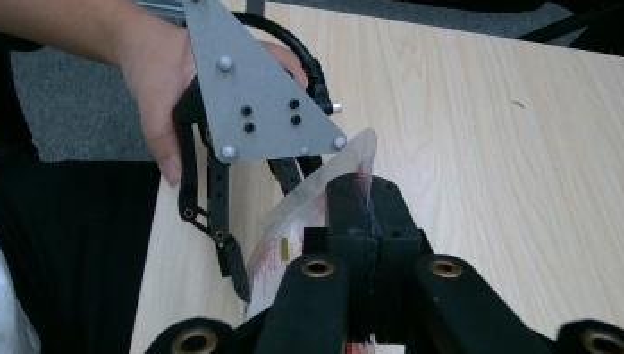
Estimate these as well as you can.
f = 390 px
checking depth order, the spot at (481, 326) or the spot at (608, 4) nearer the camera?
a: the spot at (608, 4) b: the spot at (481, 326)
b
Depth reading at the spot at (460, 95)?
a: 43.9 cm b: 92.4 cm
a
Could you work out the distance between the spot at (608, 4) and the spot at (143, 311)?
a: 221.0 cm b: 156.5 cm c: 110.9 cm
b
